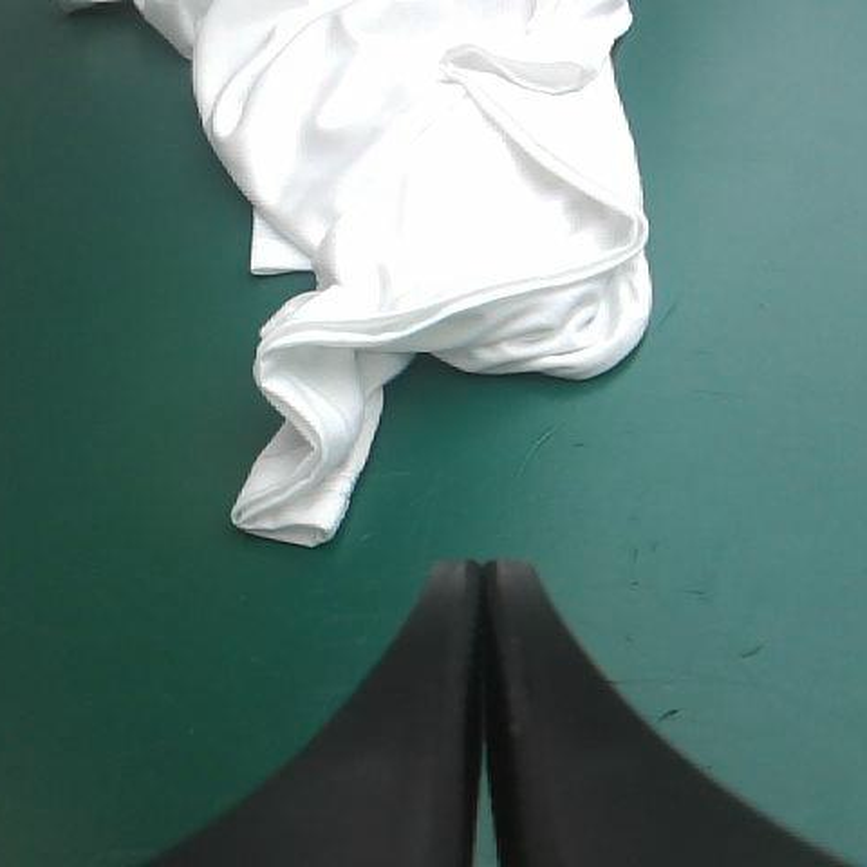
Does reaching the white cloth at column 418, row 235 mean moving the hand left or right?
Left.
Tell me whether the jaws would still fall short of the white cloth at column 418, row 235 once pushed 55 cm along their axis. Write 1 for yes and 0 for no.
0
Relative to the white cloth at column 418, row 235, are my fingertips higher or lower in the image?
Lower.
